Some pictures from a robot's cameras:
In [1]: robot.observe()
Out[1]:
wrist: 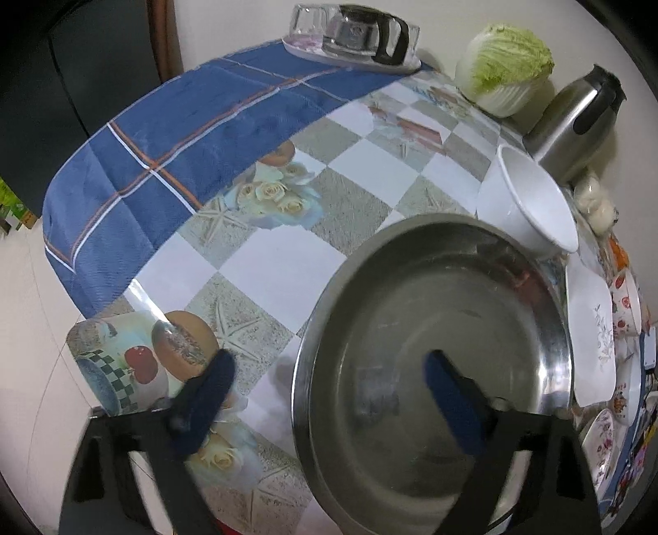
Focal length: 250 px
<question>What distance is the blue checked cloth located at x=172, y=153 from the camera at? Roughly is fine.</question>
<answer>about 19 cm</answer>
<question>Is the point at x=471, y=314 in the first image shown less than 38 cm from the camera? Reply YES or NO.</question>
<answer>YES</answer>
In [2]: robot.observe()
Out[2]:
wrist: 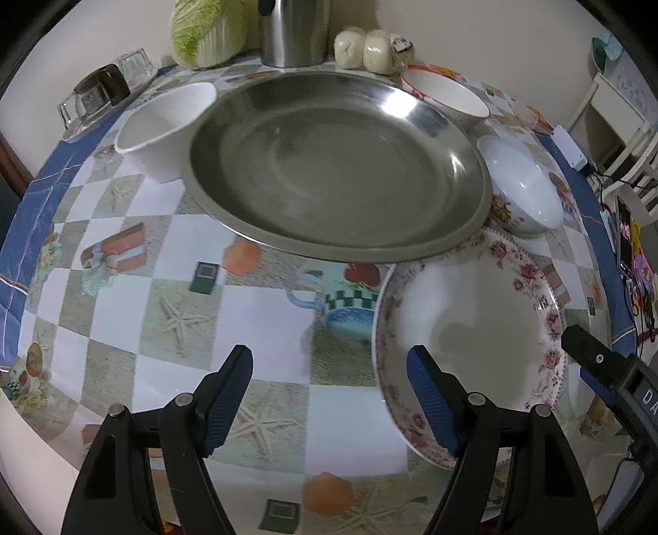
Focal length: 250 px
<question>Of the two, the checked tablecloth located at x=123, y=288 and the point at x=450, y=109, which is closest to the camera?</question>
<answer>the checked tablecloth located at x=123, y=288</answer>
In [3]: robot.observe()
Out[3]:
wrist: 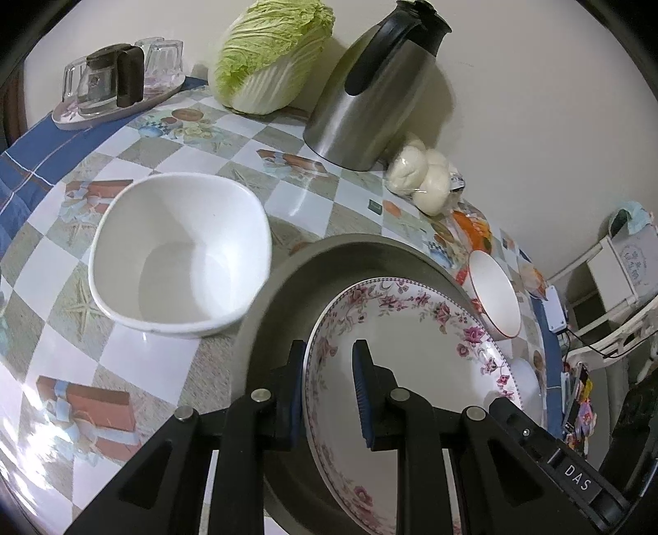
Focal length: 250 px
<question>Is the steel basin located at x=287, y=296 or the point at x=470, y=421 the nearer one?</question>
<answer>the point at x=470, y=421</answer>
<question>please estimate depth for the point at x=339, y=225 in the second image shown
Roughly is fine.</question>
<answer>about 16 cm</answer>
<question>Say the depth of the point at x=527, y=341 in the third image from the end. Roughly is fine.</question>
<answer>about 17 cm</answer>
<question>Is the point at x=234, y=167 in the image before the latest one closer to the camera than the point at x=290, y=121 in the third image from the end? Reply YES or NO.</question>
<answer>YES</answer>
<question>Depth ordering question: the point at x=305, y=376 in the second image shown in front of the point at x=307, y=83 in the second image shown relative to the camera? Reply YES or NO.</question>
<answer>YES</answer>
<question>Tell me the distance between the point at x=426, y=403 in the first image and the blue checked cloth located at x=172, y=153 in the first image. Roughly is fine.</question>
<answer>about 30 cm</answer>
